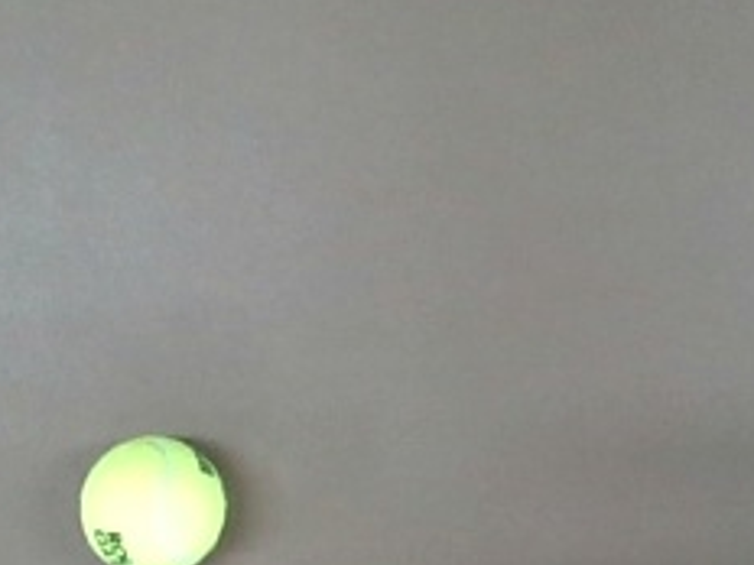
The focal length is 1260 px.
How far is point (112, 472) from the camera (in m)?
0.587
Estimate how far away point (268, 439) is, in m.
0.636
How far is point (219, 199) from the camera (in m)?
0.624
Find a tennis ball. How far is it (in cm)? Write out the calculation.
Pixel: (154, 504)
Endpoints: (82, 506), (225, 506)
Size in pixels = 225 - 82 = 143 px
Real size ≈ 6.6 cm
Depth = focal length · real size / size in pixels = 1260 · 6.6 / 143 = 58.2 cm
